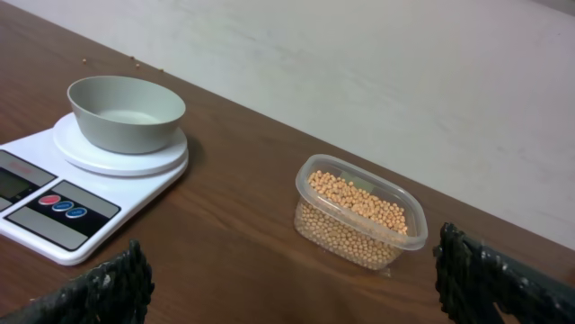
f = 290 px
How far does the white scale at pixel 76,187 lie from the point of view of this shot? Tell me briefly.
Roughly 278 millimeters.

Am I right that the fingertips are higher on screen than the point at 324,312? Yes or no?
Yes.

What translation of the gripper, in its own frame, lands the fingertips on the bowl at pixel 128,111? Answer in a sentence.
It's 205 millimeters to the left, 27 millimeters down and 296 millimeters forward.

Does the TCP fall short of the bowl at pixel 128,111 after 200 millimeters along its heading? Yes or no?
yes

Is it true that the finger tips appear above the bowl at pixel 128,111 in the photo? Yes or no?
No.

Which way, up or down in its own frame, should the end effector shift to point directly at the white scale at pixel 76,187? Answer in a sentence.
The gripper should go down.

